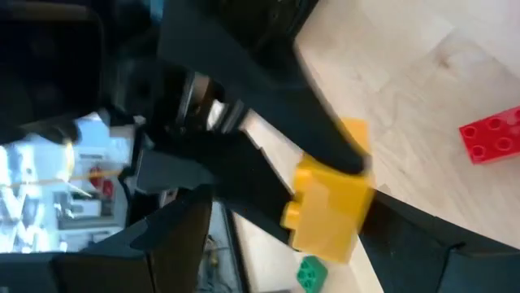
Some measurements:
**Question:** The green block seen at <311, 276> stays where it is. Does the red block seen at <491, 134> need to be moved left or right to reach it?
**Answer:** left

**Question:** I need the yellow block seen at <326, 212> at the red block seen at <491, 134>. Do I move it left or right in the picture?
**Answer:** right

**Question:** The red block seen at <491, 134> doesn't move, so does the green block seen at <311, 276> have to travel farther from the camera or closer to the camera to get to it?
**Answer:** closer

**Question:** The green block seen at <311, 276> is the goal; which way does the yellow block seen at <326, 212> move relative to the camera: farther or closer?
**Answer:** farther

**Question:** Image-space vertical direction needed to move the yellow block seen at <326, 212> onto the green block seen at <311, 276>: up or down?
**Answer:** down

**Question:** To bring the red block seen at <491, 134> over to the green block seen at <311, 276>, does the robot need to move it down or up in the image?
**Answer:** down

